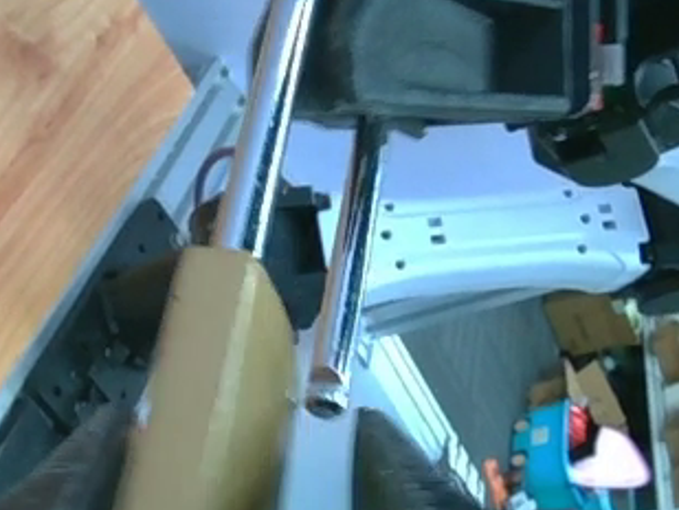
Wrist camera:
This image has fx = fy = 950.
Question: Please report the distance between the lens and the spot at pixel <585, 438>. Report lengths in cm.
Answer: It's about 404.8 cm away.

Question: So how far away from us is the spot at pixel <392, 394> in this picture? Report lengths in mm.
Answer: About 934 mm.

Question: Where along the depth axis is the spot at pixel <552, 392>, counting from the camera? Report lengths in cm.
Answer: About 441.0 cm from the camera.

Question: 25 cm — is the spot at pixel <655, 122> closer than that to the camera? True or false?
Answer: false

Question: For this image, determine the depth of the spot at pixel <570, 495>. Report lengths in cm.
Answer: 380.0 cm from the camera.

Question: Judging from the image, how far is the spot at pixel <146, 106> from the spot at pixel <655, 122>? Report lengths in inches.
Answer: approx 17.0 in

